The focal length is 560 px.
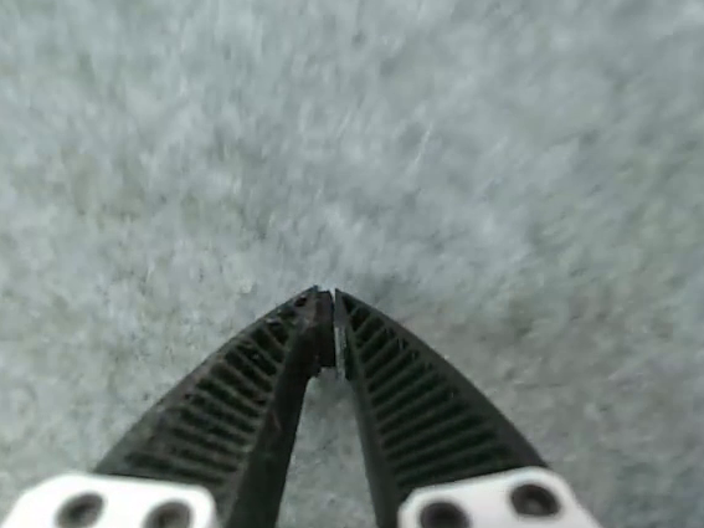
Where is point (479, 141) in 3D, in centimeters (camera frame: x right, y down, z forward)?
(3.1, -3.0, 13.8)

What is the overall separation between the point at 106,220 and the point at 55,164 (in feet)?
0.054

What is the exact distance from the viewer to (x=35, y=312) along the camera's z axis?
127 millimetres

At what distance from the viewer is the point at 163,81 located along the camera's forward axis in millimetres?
127

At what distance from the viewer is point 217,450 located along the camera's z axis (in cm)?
8.7

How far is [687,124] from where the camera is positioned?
14.5cm

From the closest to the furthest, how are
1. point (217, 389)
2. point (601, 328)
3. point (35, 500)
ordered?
point (35, 500) → point (217, 389) → point (601, 328)

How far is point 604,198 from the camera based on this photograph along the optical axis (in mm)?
144

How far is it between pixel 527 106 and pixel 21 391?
0.446 ft

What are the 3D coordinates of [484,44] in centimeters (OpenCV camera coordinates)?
(3.2, -5.3, 13.5)

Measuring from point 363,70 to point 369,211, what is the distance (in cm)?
3.3

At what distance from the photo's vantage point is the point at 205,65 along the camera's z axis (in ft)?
0.418

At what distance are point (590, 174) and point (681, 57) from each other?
0.038 metres

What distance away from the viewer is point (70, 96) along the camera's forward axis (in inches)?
4.91

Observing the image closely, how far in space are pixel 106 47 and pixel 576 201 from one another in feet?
0.386

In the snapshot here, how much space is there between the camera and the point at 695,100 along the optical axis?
145mm

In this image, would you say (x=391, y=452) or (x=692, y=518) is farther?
(x=692, y=518)

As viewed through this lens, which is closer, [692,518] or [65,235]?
[65,235]

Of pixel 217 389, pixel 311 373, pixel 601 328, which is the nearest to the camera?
pixel 217 389

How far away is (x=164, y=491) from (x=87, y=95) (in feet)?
0.296

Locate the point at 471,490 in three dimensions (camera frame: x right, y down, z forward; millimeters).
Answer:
(16, 30, 77)

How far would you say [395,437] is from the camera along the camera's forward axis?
3.61 inches

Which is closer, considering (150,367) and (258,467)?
(258,467)
